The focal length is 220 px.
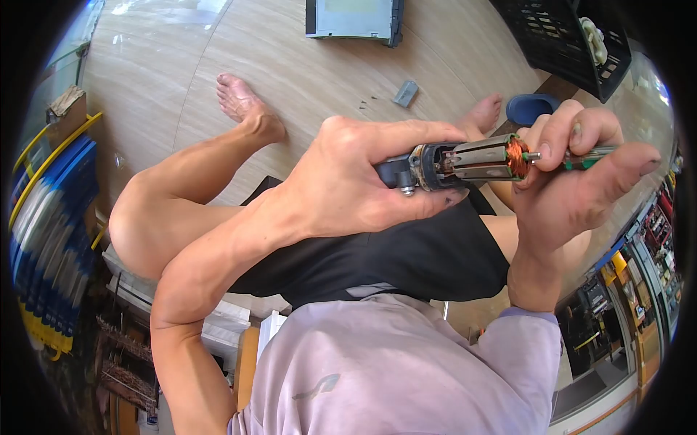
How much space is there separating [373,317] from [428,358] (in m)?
0.134

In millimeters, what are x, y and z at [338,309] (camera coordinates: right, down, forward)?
(-18, 133, 325)

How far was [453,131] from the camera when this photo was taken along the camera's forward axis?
5.13 inches

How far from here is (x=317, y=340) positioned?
0.221 meters

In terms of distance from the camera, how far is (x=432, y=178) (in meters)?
0.131

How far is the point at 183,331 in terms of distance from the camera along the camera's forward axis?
17.4 centimetres

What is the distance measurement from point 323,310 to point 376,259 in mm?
124

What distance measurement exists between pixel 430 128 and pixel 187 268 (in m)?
0.235

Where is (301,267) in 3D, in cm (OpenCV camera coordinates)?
(-8.0, 7.3, 36.0)

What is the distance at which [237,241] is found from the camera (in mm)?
165

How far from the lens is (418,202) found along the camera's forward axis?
0.465 ft

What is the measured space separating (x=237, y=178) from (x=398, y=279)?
34.6 cm

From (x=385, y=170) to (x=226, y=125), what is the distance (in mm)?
544

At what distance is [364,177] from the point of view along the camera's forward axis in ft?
0.431

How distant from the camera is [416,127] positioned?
0.124 meters

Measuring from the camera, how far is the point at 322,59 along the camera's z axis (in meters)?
0.404

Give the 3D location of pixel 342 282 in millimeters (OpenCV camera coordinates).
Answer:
(-13, 100, 370)
